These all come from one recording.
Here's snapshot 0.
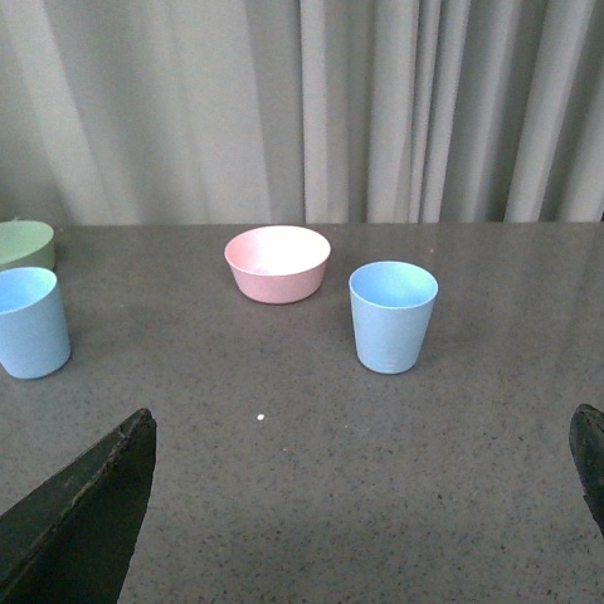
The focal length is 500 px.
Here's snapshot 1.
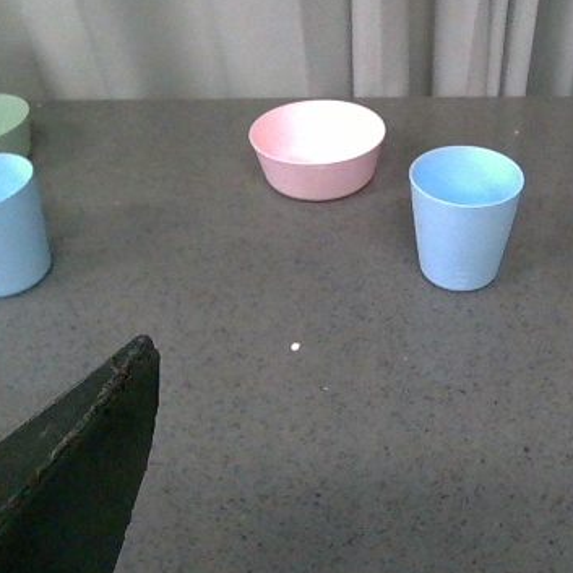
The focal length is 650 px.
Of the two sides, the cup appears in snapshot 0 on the right.
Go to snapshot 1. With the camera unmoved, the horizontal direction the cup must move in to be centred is left.
